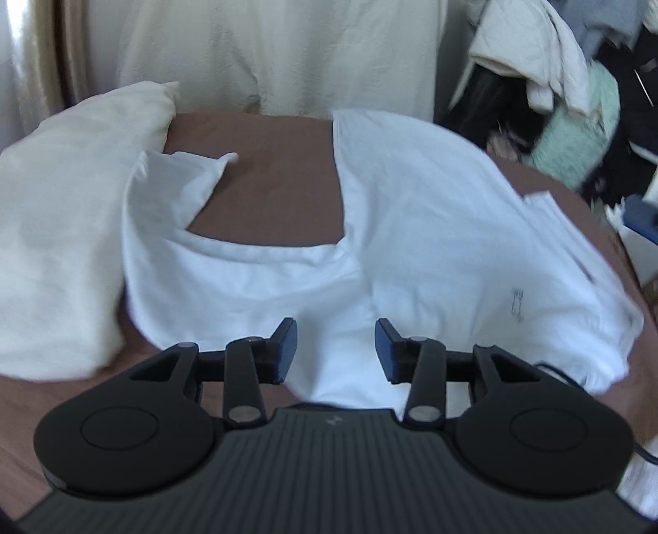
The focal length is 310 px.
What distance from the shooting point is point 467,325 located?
1.084 ft

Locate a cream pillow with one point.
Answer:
(62,230)

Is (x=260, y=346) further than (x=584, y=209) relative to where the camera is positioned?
No

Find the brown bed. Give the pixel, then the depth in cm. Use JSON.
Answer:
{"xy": [272, 181], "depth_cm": 41.7}

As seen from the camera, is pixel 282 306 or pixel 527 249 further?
pixel 527 249

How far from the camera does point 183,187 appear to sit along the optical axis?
36.0cm

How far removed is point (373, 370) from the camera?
27.3 cm

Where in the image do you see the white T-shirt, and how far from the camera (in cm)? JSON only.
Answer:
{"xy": [432, 230], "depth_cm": 41.8}

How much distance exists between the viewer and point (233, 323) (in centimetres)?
27.3

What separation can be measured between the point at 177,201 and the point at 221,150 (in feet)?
0.46

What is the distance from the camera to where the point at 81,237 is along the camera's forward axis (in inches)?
9.42

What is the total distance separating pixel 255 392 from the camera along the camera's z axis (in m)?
0.07

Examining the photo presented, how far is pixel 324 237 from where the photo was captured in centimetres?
37.0

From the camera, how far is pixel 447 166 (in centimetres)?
51.4

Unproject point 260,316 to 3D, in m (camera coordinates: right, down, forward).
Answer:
(-0.069, 0.053, 0.285)

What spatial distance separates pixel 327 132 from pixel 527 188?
1.584 feet

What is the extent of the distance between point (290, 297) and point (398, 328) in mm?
116

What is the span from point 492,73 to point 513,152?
38.8cm

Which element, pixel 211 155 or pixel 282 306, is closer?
pixel 282 306

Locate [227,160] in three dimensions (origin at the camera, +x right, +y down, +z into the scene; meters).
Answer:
(-0.150, -0.142, 0.401)
